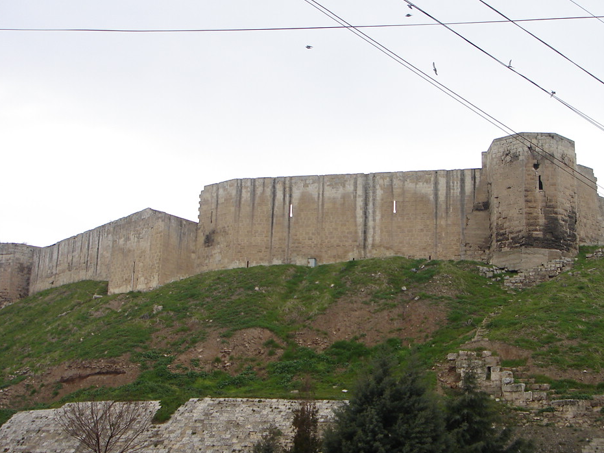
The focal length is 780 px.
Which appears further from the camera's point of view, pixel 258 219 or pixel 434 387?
pixel 258 219

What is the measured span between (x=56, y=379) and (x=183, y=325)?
5268mm

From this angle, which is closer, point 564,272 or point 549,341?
point 549,341

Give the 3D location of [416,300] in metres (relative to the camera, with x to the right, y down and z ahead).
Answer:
(4.53, 2.93, 30.65)

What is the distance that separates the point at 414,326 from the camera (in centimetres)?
2914

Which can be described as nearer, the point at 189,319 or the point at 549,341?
the point at 549,341

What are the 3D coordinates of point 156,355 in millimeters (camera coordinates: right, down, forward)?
(-5471, 4857, 29569)

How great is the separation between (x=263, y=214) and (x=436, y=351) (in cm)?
1408

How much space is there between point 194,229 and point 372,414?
1080 inches

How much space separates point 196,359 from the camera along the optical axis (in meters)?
28.8

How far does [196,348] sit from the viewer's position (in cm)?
2963

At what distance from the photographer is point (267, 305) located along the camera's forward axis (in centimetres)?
3242

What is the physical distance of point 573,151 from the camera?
3273cm

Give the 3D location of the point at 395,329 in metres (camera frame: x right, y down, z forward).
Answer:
(3.55, 3.91, 29.47)

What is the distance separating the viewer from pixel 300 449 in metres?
13.2

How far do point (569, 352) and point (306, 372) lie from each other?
886 centimetres

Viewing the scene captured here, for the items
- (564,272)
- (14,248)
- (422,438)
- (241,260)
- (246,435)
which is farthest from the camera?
(14,248)

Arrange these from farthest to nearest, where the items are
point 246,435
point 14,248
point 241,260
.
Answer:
point 14,248
point 241,260
point 246,435

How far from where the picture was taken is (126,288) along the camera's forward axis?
4010 cm

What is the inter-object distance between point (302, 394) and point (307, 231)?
18143 millimetres

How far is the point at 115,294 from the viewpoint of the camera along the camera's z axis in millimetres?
40050

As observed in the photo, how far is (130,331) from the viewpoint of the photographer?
3237 cm

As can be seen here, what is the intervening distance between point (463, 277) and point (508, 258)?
6.83 feet
